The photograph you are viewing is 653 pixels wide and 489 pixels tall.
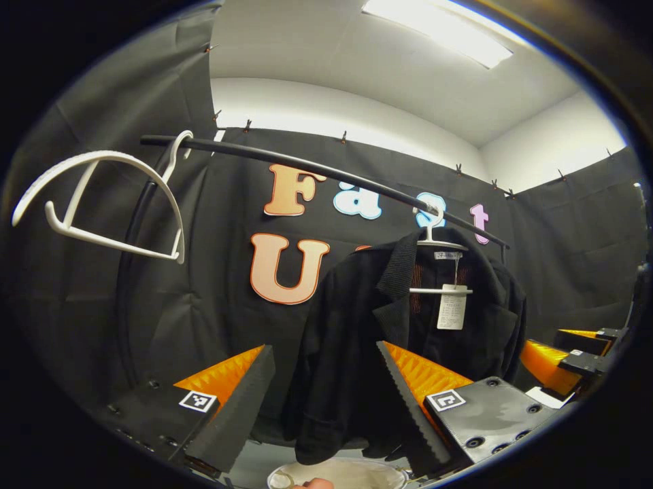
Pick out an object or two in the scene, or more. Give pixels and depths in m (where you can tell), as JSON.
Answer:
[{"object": "rail", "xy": [325, 170], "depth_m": 0.325}, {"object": "black jacket", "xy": [407, 339]}]

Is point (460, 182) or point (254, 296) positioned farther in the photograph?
point (460, 182)

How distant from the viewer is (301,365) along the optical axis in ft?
1.205

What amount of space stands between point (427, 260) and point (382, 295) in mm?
118

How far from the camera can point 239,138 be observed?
106.2 centimetres

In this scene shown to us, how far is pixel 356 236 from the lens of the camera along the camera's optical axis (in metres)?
0.988

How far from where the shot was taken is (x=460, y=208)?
1010 millimetres

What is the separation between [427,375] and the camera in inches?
3.46

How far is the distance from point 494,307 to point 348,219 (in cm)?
79.2

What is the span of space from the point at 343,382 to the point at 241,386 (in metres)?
0.317

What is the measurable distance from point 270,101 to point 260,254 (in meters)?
1.580

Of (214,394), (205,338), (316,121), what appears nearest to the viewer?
(214,394)

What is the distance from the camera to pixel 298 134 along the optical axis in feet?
3.670

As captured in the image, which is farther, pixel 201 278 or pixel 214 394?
pixel 201 278

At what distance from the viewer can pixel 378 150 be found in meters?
1.163

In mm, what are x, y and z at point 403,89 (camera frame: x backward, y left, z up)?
(-1591, -791, 1812)

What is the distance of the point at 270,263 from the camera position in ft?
2.982

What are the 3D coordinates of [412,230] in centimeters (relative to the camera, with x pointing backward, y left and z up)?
(-100.3, -42.0, 7.8)
